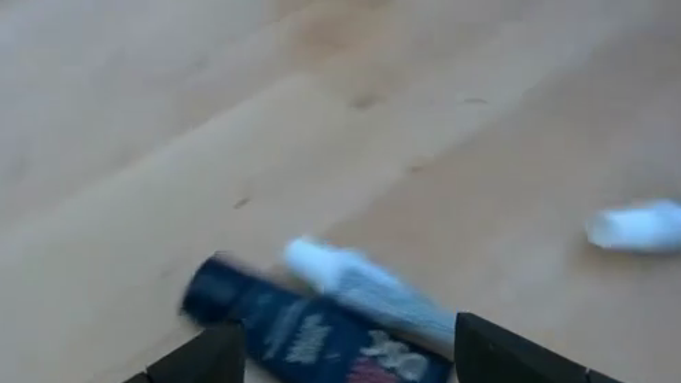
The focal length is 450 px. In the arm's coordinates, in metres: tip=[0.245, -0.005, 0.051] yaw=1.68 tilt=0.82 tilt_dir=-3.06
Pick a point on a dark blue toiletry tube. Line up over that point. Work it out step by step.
Dark blue toiletry tube: at (367, 376)
Where the gripper would land: (330, 376)
Offset right in the image ≈ 0.014 m
Offset up in the image ≈ -0.001 m
Image right, in the arm's axes = (cos(yaw), sin(yaw)) = (cos(1.68), sin(1.68)) = (-0.109, 0.994)
Image up, in the arm's axes = (-sin(yaw), cos(yaw)) = (-0.994, -0.109)
Move = offset right × image right + offset up × image up = 0.014 × (-0.109, 0.994) + (-0.001) × (-0.994, -0.109) = (-0.001, 0.014) m
New position = tip + move = (0.245, -0.005) + (-0.001, 0.014) = (0.244, 0.009) m
Length of the move = √((-0.001)² + 0.014²) = 0.014 m
Already lined up (within 0.02 m)? 0.014 < 0.02, so yes
